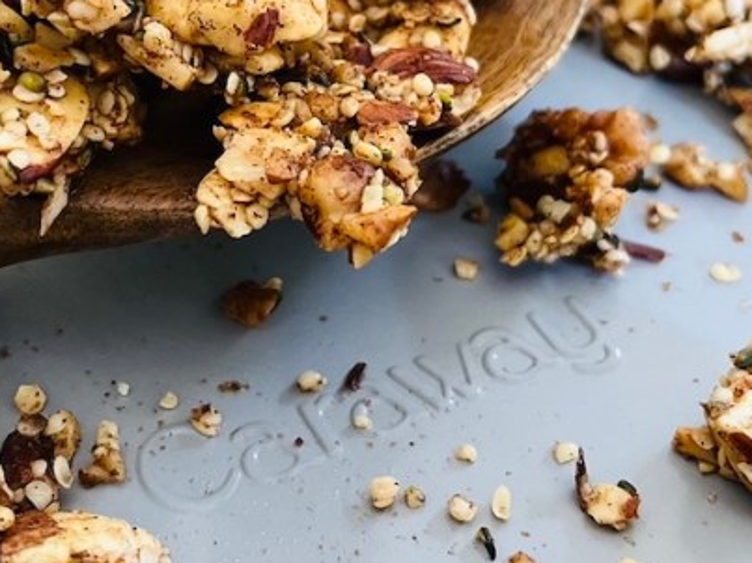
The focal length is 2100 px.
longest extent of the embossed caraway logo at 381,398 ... 5.2 cm
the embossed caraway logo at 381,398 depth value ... 22.2 cm
